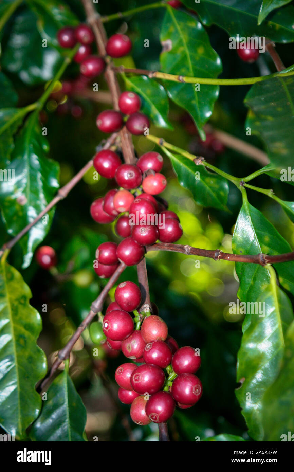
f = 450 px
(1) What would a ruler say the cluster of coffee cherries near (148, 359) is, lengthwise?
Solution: 0.059m
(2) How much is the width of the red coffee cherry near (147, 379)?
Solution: 0.014m
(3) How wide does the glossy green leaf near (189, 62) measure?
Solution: 0.032m
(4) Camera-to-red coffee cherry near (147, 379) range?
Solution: 0.181m
